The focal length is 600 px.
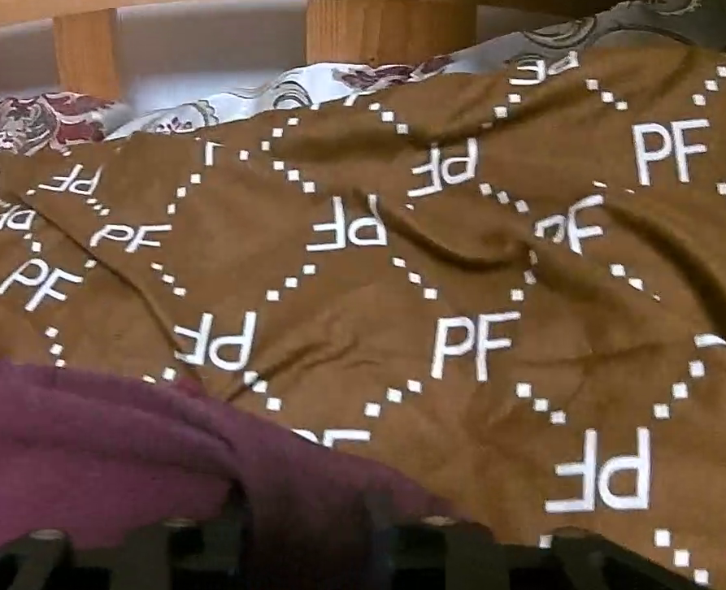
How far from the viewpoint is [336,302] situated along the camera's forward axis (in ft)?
0.793

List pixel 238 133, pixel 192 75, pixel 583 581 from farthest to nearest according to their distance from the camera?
pixel 192 75
pixel 238 133
pixel 583 581

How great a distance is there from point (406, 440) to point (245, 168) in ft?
0.493

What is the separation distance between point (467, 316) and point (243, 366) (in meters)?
0.088

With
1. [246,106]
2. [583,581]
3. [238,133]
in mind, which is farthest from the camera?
[246,106]

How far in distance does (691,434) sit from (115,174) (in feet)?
0.968

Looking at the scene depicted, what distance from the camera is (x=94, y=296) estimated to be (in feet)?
0.819

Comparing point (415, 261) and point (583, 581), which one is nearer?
point (583, 581)

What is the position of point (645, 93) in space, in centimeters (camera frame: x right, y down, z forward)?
(12.6, -9.0, 23.5)

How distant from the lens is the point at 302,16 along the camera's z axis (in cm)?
41.9

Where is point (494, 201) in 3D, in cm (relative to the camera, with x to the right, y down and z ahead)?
(5.7, -4.0, 25.3)

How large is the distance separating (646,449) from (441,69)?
0.277 m

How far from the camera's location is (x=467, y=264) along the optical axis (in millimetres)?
245

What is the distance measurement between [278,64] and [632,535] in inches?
16.06

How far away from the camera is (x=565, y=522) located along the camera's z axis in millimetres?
169

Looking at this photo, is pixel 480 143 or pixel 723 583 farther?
pixel 480 143

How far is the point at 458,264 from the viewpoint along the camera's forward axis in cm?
24.7

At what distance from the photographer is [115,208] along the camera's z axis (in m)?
0.286

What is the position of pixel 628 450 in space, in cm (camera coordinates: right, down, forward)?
(8.5, 4.7, 17.2)

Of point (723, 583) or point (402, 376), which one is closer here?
point (723, 583)

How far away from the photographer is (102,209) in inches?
11.17

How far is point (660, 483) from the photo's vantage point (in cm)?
16.3

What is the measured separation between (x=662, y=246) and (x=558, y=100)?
86 mm
